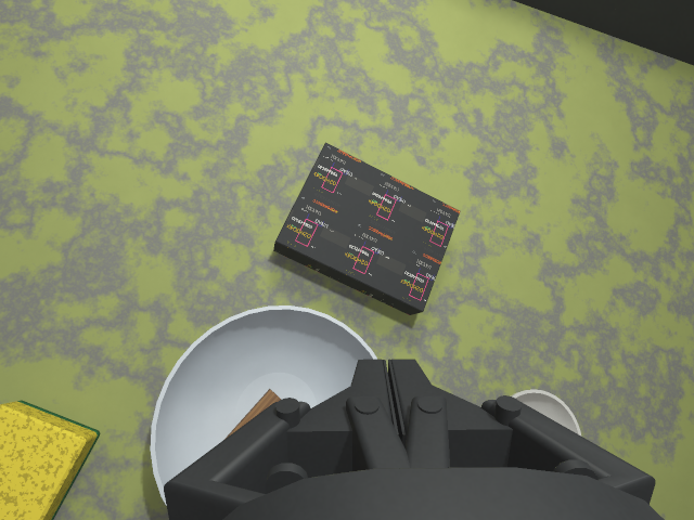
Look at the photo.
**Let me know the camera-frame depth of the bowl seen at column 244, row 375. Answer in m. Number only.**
0.356

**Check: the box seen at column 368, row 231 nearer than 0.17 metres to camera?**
No.

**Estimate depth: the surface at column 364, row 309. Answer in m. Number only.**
0.397

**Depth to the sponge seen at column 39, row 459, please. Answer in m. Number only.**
0.291

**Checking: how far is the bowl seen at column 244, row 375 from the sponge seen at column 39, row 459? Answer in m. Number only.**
0.149

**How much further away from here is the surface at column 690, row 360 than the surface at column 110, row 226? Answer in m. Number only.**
0.100

